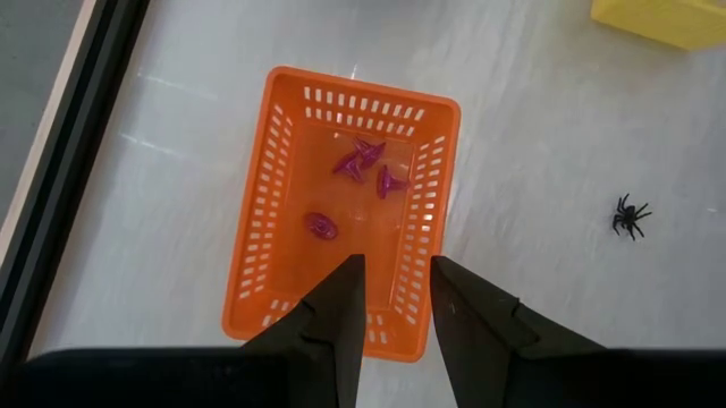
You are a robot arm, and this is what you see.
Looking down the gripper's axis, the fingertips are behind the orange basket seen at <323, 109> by 0.15 meters.
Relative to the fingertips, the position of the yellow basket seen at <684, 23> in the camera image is higher.
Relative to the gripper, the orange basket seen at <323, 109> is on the left.
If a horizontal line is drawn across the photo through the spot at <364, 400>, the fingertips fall above it.
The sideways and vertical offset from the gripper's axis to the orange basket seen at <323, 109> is 0.04 meters left and 0.03 meters up.
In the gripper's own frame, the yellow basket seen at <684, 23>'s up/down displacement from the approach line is 0.09 meters up.
